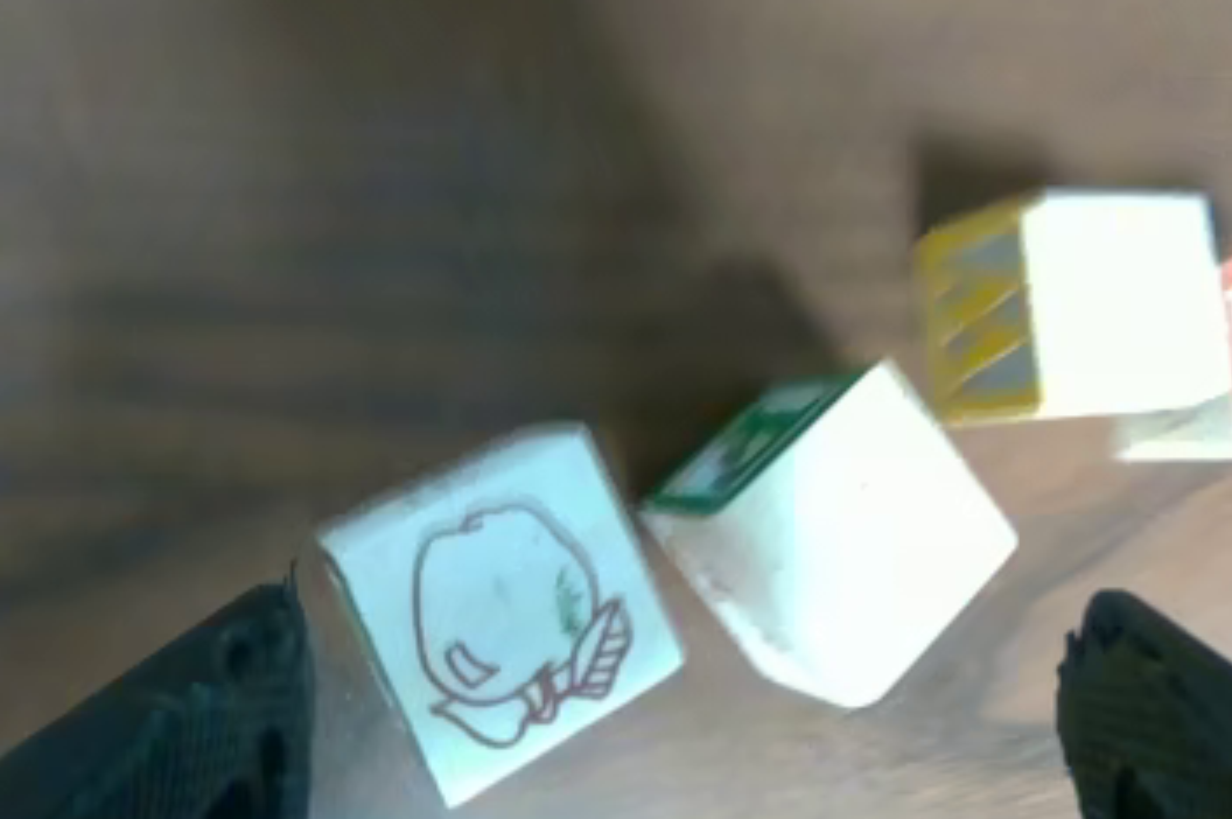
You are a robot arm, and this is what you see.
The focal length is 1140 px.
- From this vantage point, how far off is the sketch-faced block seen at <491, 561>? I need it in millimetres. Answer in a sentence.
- The sketch-faced block seen at <491, 561> sits 122 mm from the camera.
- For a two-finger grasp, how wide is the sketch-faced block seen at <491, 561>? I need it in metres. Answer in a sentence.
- A gripper closing on the sketch-faced block seen at <491, 561> needs an opening of about 0.03 m.
